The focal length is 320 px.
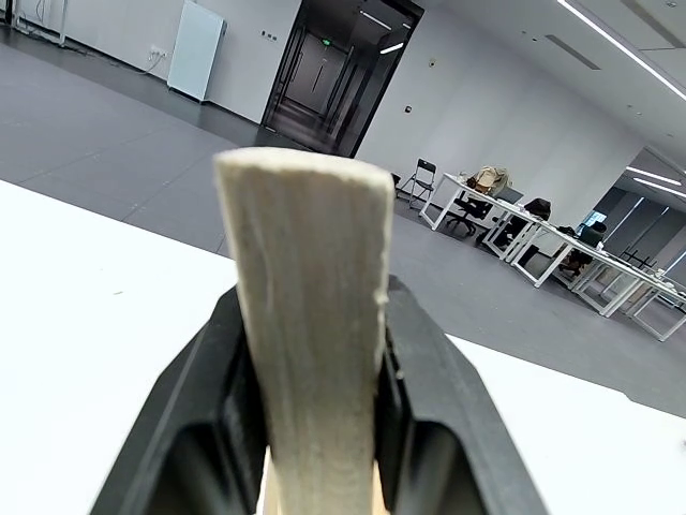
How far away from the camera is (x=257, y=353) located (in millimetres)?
61

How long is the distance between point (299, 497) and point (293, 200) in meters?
0.068

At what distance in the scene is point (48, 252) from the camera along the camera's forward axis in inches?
12.94

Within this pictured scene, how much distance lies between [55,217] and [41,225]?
0.073ft

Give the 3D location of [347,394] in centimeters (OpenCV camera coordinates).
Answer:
(0.2, 2.5, 6.4)

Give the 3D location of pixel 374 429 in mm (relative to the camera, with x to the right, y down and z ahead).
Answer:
(8, 33, 66)

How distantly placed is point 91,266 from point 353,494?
1.225 feet

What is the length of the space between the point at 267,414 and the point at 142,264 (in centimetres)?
37.3

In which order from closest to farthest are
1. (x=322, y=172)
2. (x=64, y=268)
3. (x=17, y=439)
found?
(x=322, y=172) → (x=17, y=439) → (x=64, y=268)

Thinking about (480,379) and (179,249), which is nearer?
(480,379)

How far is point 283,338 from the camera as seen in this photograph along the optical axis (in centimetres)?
6.0

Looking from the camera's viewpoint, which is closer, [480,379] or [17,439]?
[480,379]

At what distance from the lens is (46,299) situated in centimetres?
28.7

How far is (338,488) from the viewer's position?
7.4 centimetres

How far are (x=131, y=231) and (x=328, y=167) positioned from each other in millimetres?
442

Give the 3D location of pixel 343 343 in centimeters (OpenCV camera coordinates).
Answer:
(0.2, 1.4, 6.0)

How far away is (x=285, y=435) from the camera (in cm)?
6.8

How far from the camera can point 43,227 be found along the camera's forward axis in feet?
1.155

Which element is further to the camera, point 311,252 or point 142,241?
point 142,241

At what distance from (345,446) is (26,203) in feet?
1.571

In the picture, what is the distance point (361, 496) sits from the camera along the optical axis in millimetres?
74

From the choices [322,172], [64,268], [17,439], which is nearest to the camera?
[322,172]

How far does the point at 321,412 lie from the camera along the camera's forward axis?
0.065m
